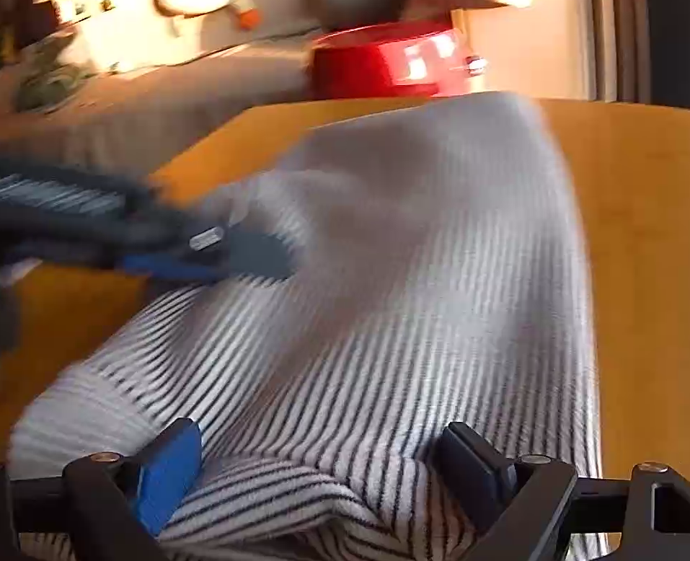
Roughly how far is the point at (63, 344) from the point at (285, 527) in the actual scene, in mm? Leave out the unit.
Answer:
215
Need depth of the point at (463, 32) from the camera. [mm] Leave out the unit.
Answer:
876
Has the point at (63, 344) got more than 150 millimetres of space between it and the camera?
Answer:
Yes
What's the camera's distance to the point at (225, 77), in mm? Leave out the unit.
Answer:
1240
